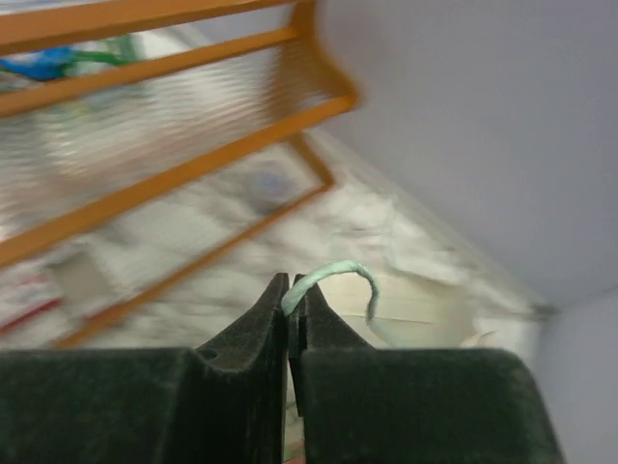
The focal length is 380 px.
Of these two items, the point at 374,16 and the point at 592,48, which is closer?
the point at 592,48

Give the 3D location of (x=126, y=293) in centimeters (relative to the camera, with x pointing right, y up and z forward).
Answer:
(-20.6, -6.6, 42.2)

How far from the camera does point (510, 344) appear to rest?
0.59 m

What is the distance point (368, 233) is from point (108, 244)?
0.36 metres

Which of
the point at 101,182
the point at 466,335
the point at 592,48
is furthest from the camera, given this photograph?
the point at 466,335

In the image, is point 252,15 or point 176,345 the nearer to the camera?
point 176,345

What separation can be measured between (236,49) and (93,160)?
0.708ft

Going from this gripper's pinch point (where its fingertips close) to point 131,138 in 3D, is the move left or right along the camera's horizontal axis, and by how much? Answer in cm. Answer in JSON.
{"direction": "left", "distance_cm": 16.0}

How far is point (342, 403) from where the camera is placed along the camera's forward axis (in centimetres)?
3.1

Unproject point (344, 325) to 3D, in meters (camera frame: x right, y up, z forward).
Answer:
(0.008, -0.022, 0.092)

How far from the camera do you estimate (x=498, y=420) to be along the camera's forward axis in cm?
3.0

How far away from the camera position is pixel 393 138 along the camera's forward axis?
1.992 ft

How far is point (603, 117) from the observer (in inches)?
17.33

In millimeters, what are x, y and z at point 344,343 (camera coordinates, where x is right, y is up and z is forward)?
(7, -23, 80)

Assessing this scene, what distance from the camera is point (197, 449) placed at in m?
0.03

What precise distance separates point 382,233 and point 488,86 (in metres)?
0.25

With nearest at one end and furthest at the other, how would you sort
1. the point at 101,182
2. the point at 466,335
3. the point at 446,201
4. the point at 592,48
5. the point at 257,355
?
the point at 257,355 < the point at 101,182 < the point at 592,48 < the point at 466,335 < the point at 446,201

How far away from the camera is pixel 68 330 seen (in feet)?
1.28

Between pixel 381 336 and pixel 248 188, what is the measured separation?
0.28 m

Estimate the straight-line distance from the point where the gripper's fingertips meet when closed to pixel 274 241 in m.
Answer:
0.38

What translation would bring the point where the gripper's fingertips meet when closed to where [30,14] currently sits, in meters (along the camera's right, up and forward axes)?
(-0.143, 0.135, 0.052)

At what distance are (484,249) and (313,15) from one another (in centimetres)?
46.8

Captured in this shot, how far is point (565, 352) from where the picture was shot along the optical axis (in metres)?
0.61

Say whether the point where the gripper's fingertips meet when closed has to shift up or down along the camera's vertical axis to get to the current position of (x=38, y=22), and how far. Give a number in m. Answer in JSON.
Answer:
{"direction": "up", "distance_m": 0.131}

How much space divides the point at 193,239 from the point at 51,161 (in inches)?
7.70

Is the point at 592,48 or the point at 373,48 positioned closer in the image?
the point at 592,48

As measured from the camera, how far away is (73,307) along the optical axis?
39.0cm
